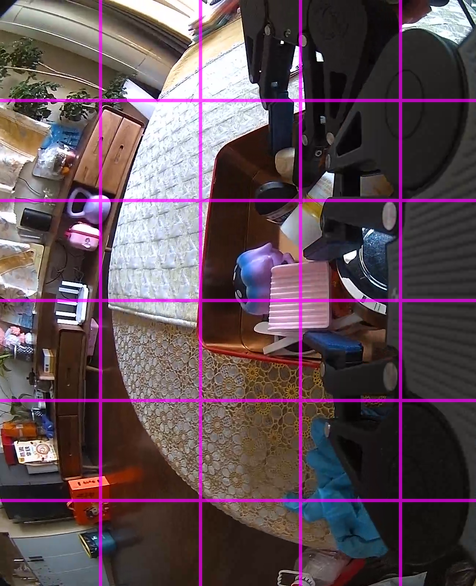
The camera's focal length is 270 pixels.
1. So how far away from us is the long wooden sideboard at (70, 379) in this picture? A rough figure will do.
approx. 140cm
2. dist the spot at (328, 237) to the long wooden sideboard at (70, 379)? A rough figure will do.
approx. 179cm
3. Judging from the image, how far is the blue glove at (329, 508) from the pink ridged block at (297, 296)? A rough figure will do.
approx. 15cm
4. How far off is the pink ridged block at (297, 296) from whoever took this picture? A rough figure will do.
approx. 16cm
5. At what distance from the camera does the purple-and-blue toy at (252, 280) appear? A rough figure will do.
approx. 19cm
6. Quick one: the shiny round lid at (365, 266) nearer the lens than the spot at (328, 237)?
nope
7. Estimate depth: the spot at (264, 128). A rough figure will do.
approx. 20cm
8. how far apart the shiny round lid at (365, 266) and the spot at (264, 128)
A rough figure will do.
approx. 14cm
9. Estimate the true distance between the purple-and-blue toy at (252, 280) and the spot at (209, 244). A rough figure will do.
approx. 6cm
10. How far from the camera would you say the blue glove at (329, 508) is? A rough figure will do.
approx. 14cm
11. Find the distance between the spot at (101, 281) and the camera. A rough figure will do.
approx. 168cm
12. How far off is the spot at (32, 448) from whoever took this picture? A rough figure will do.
approx. 127cm
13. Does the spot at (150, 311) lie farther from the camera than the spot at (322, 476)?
yep
